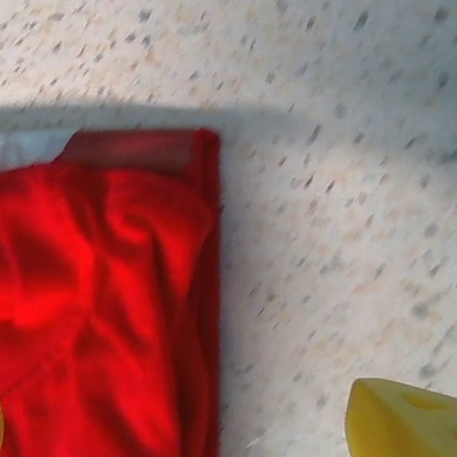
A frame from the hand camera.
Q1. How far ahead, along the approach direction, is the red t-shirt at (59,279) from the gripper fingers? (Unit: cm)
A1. 5.9cm more.

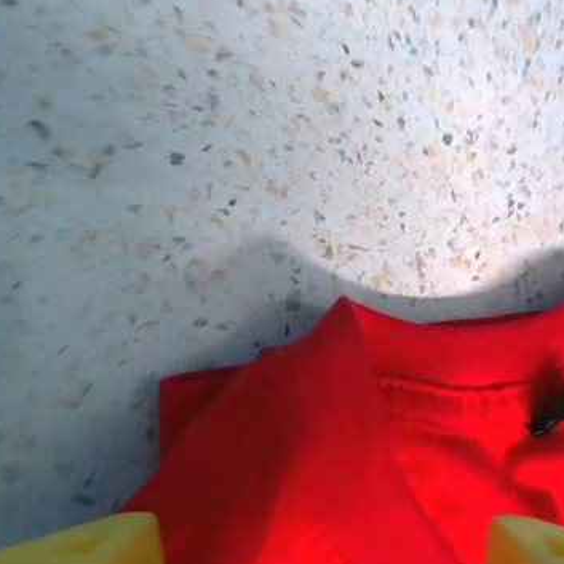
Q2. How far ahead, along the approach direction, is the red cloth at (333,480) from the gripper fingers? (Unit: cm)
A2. 2.4cm more.

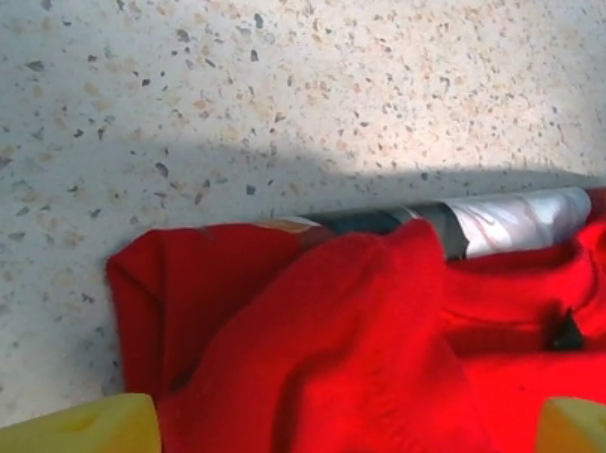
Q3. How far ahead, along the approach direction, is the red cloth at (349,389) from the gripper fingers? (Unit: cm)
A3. 2.8cm more.

